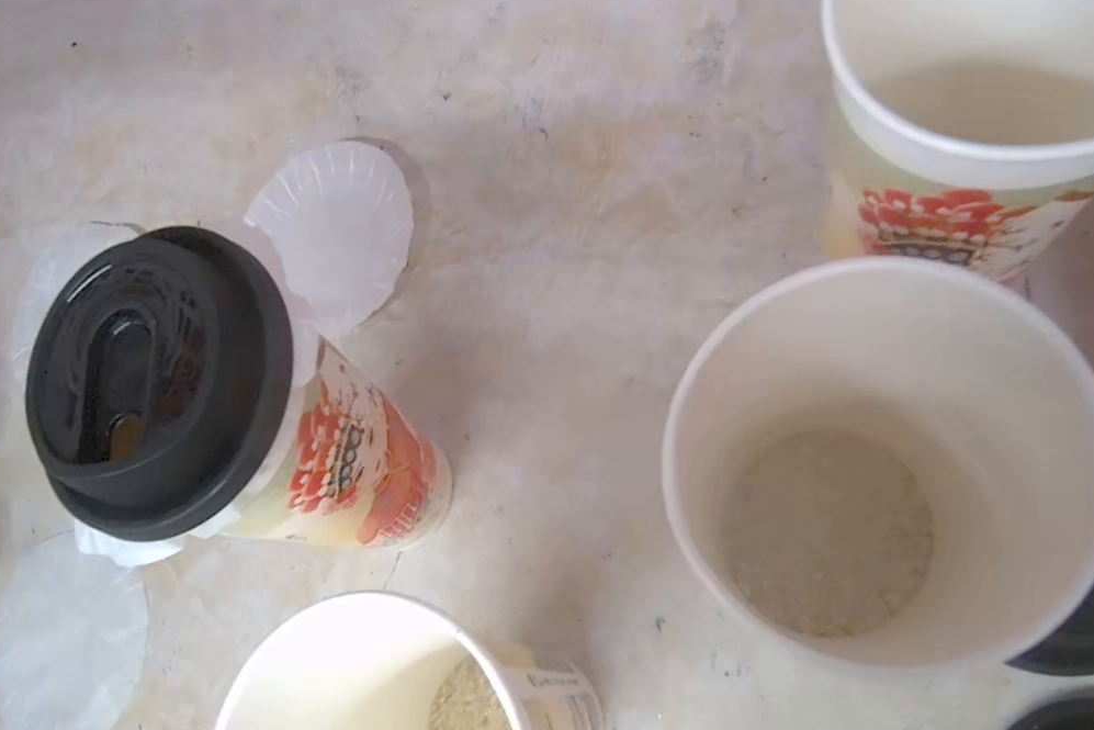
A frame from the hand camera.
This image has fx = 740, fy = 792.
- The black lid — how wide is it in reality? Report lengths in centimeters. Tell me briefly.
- Around 8.0 cm, I'd say.
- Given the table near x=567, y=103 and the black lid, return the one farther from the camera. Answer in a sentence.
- It's the table.
